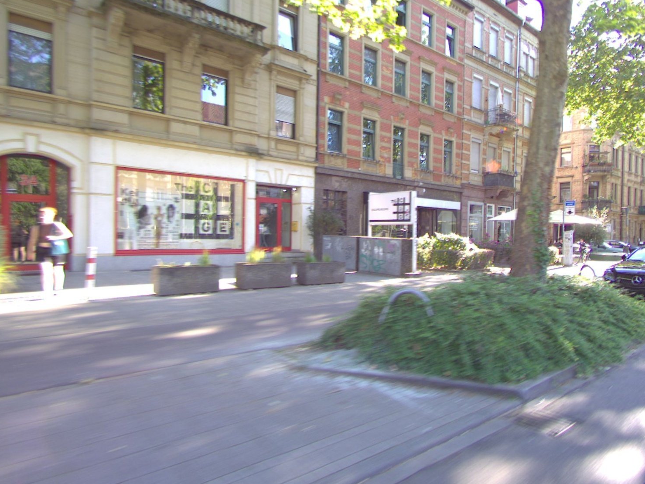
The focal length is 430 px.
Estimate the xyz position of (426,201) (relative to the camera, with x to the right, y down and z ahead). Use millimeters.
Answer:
(5760, -2135, 23688)

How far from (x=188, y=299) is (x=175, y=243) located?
785 cm

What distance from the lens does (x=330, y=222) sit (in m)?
18.2

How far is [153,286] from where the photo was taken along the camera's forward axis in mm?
9444

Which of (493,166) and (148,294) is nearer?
(148,294)

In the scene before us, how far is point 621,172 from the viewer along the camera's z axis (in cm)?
4383

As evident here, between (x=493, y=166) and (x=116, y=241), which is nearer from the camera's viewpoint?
(x=116, y=241)

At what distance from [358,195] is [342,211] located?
109 cm

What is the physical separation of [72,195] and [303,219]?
349 inches

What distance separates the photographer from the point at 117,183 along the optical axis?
15.1m

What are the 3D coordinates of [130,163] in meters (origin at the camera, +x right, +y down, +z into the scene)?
(-6.32, -2.47, 14.44)

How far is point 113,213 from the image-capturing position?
14.2 meters

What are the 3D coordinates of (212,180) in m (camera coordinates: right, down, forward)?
(-4.33, -2.33, 17.20)

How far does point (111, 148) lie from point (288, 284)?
7642 mm

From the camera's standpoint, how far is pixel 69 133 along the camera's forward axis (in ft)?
44.4

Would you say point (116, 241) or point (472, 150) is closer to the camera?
point (116, 241)

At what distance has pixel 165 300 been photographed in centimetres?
857

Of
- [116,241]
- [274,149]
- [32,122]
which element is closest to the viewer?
[32,122]

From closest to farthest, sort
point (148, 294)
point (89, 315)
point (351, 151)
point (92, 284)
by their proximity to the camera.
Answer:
1. point (89, 315)
2. point (148, 294)
3. point (92, 284)
4. point (351, 151)

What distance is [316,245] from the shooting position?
61.5 ft

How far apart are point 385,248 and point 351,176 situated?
6.81m

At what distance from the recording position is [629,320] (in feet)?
21.4

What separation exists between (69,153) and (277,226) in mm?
8290
